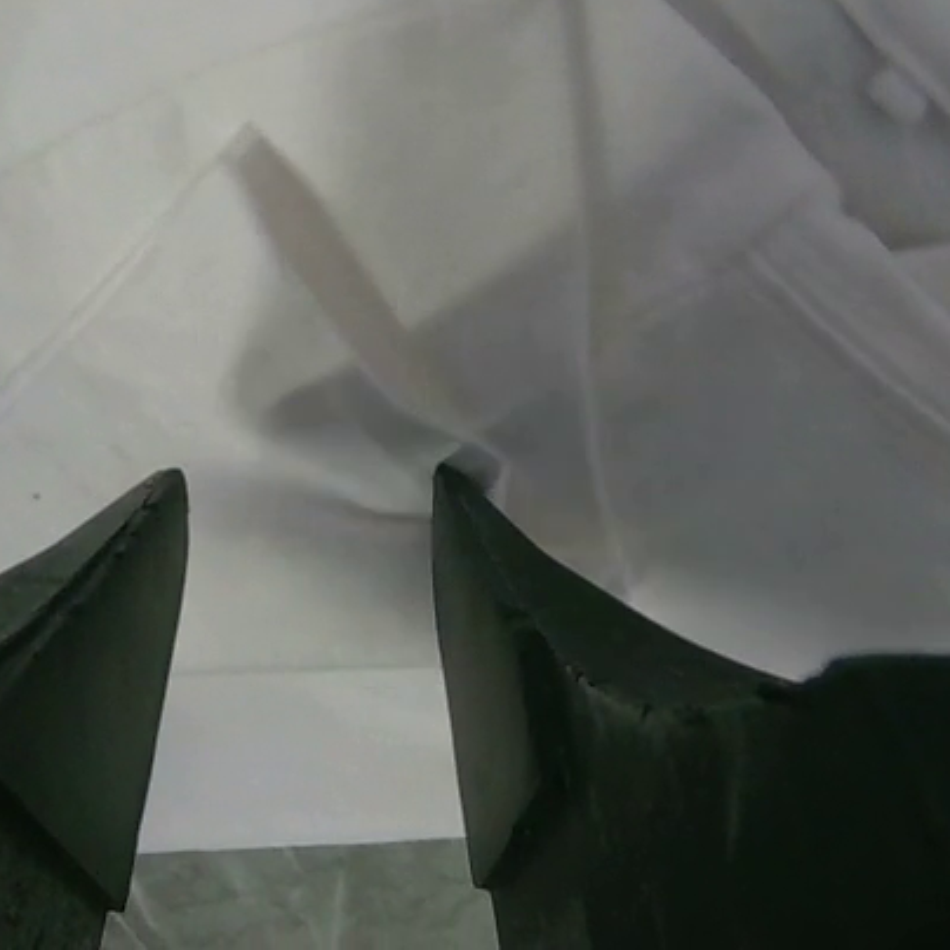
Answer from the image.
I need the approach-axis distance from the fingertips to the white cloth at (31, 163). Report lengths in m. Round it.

0.06

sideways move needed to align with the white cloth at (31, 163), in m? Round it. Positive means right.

-0.05

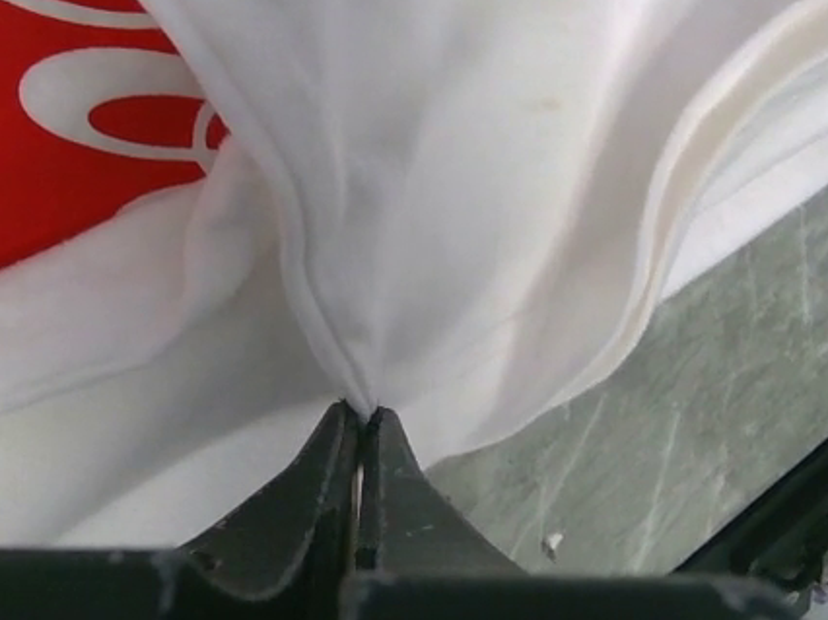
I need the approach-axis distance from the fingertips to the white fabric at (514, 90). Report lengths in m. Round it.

0.05

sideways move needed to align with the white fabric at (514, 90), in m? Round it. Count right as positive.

0.03

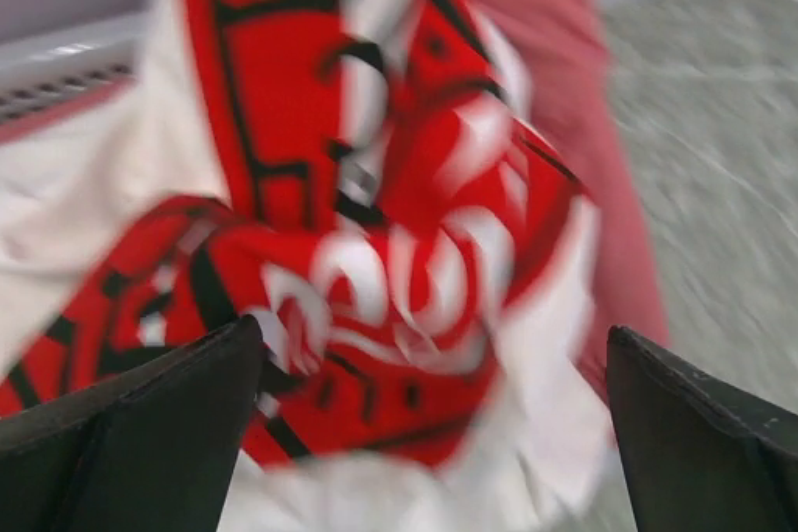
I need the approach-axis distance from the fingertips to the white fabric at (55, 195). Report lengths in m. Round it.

0.07

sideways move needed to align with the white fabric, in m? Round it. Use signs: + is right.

-0.13

